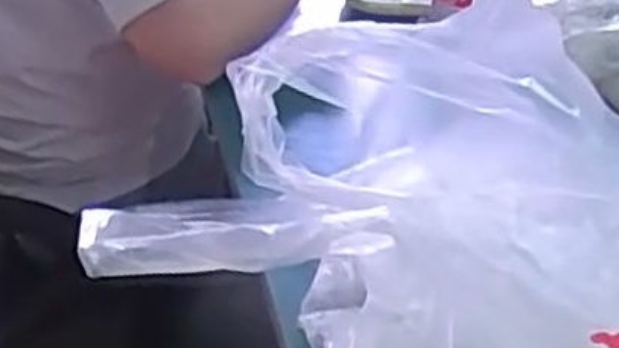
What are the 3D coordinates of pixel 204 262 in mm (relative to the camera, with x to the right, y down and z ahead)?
(-50, 41, 470)

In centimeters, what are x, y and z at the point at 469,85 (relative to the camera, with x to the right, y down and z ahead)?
(7.8, -4.4, 48.5)

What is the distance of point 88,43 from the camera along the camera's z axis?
3.099ft

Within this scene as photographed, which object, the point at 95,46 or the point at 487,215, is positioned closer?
the point at 487,215

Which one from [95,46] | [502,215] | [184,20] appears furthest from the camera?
[95,46]

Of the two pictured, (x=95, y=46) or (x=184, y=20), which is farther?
(x=95, y=46)

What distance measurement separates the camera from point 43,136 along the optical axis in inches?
39.02

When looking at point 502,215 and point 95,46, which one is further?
point 95,46

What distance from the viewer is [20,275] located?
1163 millimetres

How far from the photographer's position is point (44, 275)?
1.158m

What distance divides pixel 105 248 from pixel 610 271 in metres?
0.225

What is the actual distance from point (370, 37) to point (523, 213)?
11.6cm

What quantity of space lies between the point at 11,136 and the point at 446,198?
0.684 meters

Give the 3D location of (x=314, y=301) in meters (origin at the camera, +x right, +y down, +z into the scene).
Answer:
(0.002, 0.069, 0.545)

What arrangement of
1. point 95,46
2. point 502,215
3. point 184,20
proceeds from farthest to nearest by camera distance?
point 95,46, point 184,20, point 502,215

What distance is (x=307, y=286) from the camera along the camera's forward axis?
553 mm

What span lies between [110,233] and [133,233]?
0.047 ft

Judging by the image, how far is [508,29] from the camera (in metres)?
0.503

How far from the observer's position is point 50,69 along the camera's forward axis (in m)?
0.954

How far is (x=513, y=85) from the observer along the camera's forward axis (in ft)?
1.594

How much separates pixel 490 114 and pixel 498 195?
0.067 metres

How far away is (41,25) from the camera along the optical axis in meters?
0.940

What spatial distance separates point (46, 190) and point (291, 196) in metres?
0.626
